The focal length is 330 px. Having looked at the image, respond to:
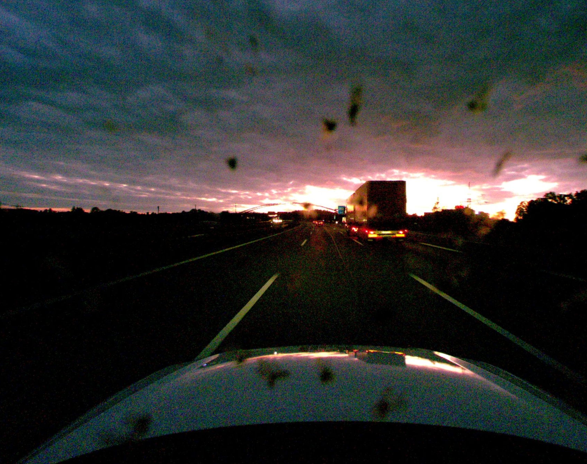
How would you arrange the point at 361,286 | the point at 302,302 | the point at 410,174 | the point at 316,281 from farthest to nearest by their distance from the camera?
the point at 410,174, the point at 316,281, the point at 361,286, the point at 302,302

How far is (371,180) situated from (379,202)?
1.39m

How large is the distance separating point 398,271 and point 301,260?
13.7 feet

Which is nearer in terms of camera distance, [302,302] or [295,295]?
[302,302]

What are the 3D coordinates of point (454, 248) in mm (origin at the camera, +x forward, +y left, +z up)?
(15775, -7815, -820)

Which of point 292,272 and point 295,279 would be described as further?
point 292,272

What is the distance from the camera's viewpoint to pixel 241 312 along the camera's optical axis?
5.60 m

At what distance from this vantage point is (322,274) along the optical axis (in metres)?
9.25

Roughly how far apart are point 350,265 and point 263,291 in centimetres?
444

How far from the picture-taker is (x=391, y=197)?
1963 centimetres

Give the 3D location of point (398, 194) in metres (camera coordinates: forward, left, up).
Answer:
(19.59, -6.28, 2.23)

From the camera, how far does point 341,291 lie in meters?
6.98

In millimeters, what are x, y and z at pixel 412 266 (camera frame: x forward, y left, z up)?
(10110, -3652, -1063)

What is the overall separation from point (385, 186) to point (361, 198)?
4.29 m

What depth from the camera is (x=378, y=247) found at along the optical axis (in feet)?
56.8

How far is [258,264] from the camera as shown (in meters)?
11.6

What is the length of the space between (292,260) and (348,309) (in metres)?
7.00

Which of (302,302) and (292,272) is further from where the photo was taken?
(292,272)

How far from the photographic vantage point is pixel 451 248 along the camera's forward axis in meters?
15.8

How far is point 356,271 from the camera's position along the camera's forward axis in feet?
31.3

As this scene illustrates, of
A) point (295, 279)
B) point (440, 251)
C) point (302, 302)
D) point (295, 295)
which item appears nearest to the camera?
point (302, 302)

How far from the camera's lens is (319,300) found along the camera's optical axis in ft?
20.7

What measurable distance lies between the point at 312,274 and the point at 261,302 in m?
3.31
